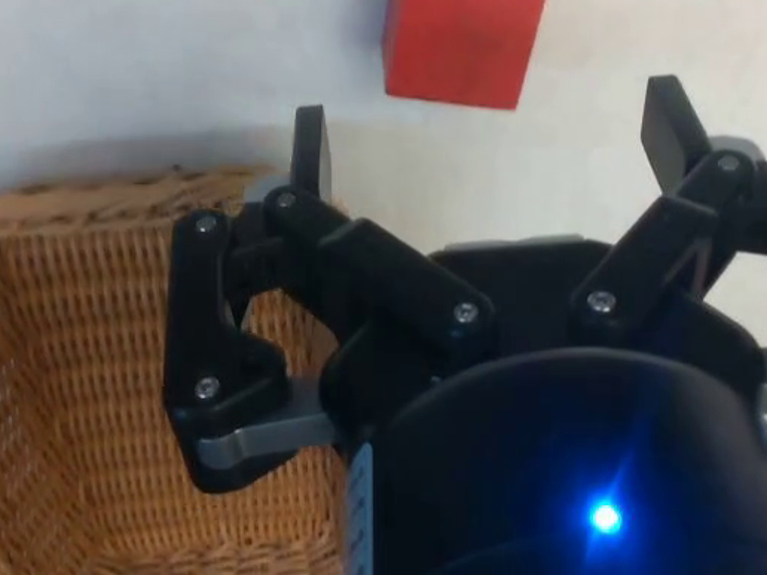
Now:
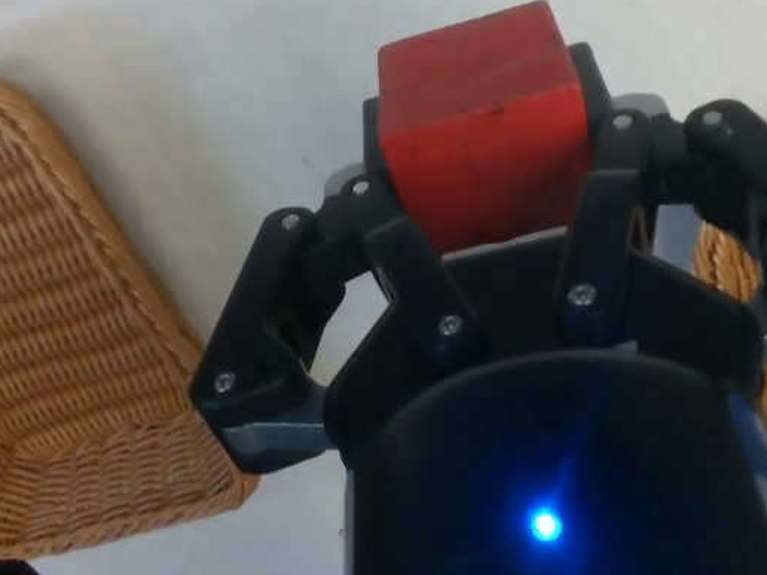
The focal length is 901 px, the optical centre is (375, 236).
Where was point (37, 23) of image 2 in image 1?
[341, 130]
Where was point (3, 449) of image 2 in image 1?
[91, 542]
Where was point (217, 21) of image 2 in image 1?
[523, 168]
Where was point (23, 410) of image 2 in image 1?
[130, 506]
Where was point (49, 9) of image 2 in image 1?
[359, 120]
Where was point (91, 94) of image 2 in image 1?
[360, 209]
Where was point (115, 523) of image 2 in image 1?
out of view
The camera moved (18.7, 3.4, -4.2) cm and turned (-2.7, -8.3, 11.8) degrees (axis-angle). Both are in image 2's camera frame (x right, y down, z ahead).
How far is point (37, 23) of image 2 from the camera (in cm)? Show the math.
In image 1: (341, 130)
Lens distortion: small
Without the rotation = (341, 130) rotated by (2.7, 8.3, -11.8) degrees = (446, 82)
Parallax in x = 446 - 37 = 409 px
Pixels from centre = 446 - 375 = 71 px
Depth = (focal length * move right - pixels from centre * move ahead) / parallax = (901 * 18.7 - 71 * (-4.2)) / 409 = (16848.7 - (-298.2)) / 409 = 17146.9 / 409 = 41.9 cm
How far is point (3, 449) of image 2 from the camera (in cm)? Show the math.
In image 1: (91, 542)
Lens distortion: small
Without the rotation = (91, 542) rotated by (2.7, 8.3, -11.8) degrees = (292, 524)
Parallax in x = 292 - 3 = 289 px
Pixels from centre = 292 - 375 = -83 px
Depth = (focal length * move right - pixels from centre * move ahead) / parallax = (901 * 18.7 - (-83) * (-4.2)) / 289 = (16848.7 - 348.6) / 289 = 16500.1 / 289 = 57.1 cm
